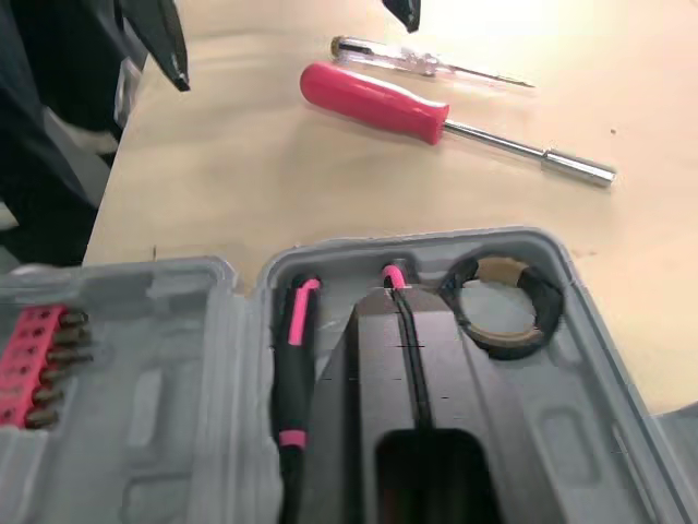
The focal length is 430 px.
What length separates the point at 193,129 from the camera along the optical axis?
0.255 metres

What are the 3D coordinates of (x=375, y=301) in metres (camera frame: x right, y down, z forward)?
(0.005, 0.007, 0.079)

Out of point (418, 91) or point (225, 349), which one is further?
point (418, 91)

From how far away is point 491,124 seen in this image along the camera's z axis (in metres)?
0.242

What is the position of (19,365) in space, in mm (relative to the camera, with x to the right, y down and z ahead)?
(-118, 37, 151)

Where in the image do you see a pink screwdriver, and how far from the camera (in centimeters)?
(375, 100), 23.0 centimeters

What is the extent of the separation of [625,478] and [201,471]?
0.411 feet

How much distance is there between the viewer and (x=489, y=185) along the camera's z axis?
0.216m

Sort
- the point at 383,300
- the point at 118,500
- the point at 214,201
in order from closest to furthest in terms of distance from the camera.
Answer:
the point at 383,300 < the point at 118,500 < the point at 214,201

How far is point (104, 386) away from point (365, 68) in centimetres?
23.6

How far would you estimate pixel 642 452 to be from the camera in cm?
12.2

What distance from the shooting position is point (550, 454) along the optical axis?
0.442ft

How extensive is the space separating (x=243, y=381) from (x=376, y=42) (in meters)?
0.253

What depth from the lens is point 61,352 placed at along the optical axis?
0.518ft

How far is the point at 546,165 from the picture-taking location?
0.722 ft

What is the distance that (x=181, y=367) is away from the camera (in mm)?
158

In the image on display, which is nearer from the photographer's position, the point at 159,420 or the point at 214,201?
the point at 159,420

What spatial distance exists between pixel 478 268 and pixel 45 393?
0.165m
